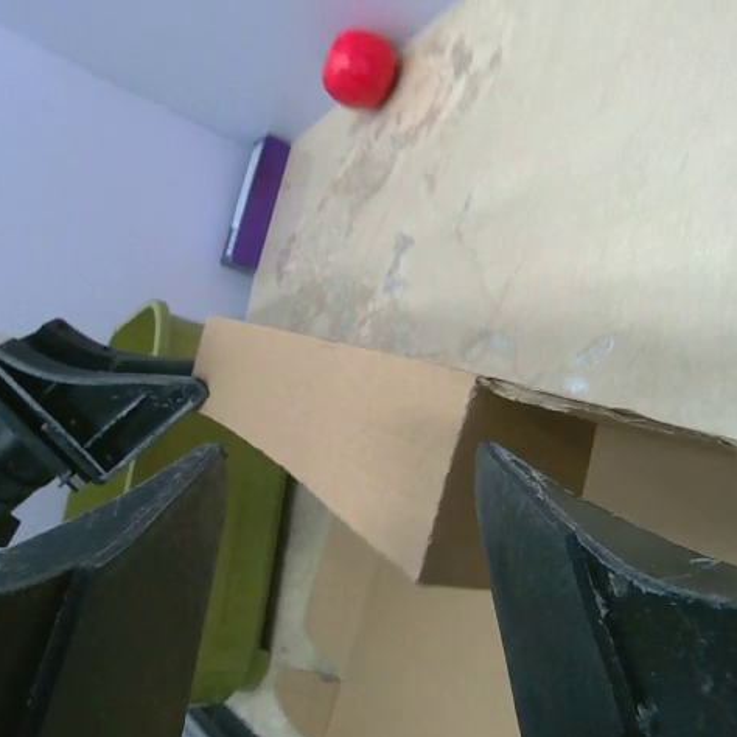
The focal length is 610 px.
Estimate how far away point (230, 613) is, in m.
0.54
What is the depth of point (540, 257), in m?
0.41
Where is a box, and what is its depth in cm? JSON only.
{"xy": [380, 431], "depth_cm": 19.0}
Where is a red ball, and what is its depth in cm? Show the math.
Location: (363, 61)
Opposite edges: (326, 59), (395, 79)
Size in pixels = sqrt((395 - 326)^2 + (79 - 59)^2) = 72 px
Actual size ≈ 7.2 cm
Distance = focal length * actual size / size in pixels = 610 * 7.2 / 72 = 61.0 cm
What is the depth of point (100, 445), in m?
0.36
